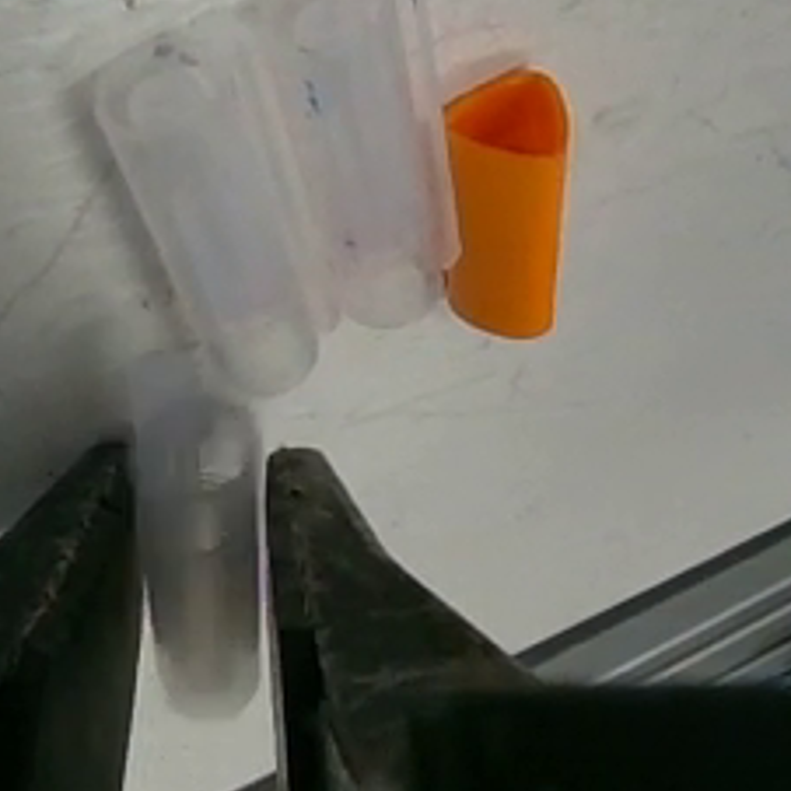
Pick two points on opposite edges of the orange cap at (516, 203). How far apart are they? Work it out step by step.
Actual size: about 1.1 cm
Edges: (456, 203), (565, 203)
Size in pixels = 565 - 456 = 109 px
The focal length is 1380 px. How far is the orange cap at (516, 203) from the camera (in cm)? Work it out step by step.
Distance = focal length * actual size / size in pixels = 1380 * 1.1 / 109 = 13.9 cm
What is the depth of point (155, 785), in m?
0.214
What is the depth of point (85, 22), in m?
0.108
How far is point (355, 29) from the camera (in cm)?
11.4
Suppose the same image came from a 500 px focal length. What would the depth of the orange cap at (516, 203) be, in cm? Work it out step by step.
Distance = focal length * actual size / size in pixels = 500 * 1.1 / 109 = 5.0 cm
